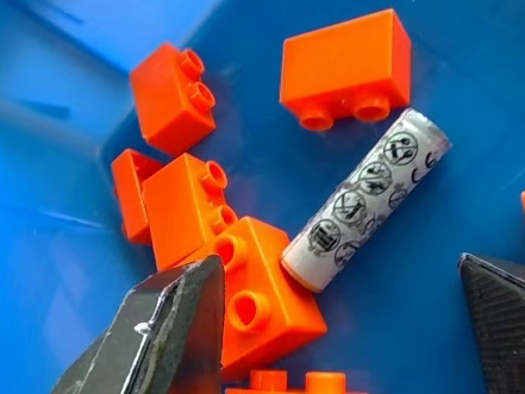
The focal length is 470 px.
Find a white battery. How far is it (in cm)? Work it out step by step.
Pixel: (410, 148)
Edges: (295, 279), (433, 122)
Apparent span = √((433 − 295)² + (279 − 122)²) = 209 px
Real span ≈ 4.7 cm
Distance = focal length × real span ÷ apparent span = 470 × 4.7 ÷ 209 = 10.6 cm
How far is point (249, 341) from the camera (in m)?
0.106
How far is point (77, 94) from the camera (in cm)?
16.1
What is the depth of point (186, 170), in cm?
12.5
